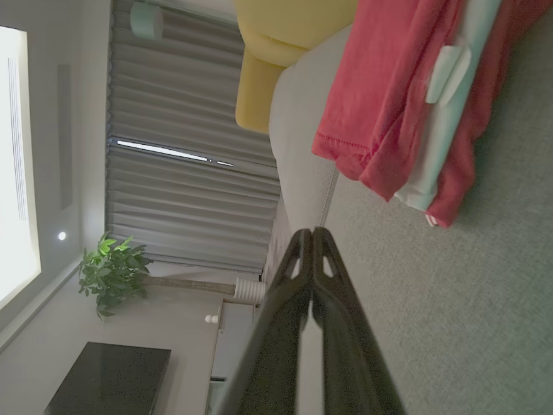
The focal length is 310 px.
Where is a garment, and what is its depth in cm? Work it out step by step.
Pixel: (449, 88)
Endpoints: (432, 75), (470, 88)
Size in the image = √((470 − 432)² + (88 − 75)²) = 40 px
Physical size ≈ 1.8 cm
Distance = focal length × physical size ÷ size in the image = 310 × 1.8 ÷ 40 = 13.9 cm
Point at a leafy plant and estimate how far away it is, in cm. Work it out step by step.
Pixel: (114, 271)
Endpoints: (79, 290), (143, 255)
Size in the image = √((143 − 79)² + (290 − 255)²) = 73 px
Physical size ≈ 69.8 cm
Distance = focal length × physical size ÷ size in the image = 310 × 69.8 ÷ 73 = 296.4 cm
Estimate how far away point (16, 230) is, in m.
2.81
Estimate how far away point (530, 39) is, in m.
0.14
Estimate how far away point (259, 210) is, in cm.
397.7
